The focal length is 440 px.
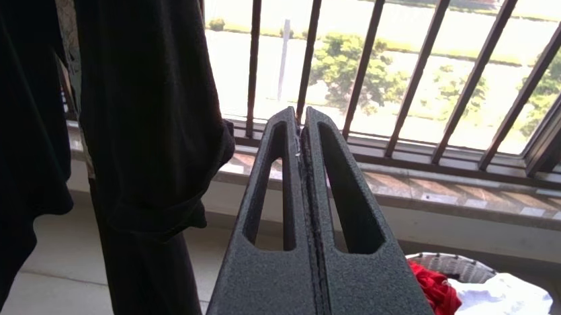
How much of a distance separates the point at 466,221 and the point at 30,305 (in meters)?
1.206

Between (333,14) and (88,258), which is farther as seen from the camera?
(88,258)

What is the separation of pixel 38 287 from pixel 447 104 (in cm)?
120.6

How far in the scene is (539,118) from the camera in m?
1.143

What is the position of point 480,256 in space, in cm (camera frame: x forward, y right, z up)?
(133.2, 59.3, -29.5)

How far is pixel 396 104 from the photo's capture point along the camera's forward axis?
3.700 feet

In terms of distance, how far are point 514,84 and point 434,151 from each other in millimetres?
251

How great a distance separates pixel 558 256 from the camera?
1.292 m

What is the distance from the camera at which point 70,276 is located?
1219 mm

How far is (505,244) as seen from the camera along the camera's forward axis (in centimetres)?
127.2

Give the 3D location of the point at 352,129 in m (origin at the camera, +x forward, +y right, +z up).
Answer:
(1.208, 0.196, 0.079)

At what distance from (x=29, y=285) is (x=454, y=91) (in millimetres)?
1249

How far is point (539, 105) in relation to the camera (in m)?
1.113

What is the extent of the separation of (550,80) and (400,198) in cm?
45.3

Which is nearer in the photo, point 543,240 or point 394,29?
point 394,29

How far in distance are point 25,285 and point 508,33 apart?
138.2cm

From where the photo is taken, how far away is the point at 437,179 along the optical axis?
1216mm

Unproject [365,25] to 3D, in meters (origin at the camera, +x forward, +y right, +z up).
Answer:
(0.966, 0.189, 0.294)

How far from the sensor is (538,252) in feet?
4.225

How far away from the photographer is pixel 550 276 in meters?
1.362
